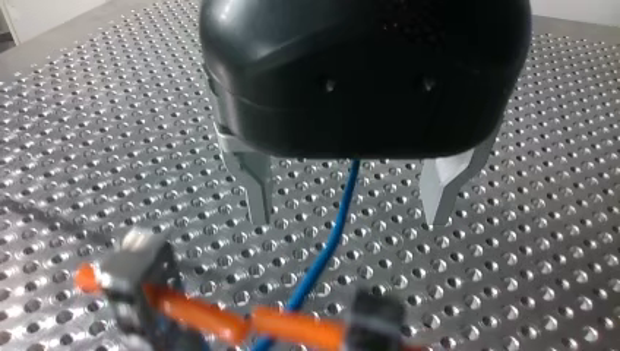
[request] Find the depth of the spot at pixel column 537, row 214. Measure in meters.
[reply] About 0.301 meters
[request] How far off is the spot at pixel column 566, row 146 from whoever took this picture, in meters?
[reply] About 0.362 meters
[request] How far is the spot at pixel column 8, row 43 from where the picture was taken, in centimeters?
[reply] About 183.3 centimeters
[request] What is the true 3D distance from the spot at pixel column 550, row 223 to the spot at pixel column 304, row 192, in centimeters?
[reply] About 16.5 centimeters
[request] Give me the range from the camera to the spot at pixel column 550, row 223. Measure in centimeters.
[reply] About 29.6 centimeters
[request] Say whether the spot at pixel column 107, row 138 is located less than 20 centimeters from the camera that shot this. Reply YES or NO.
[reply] NO
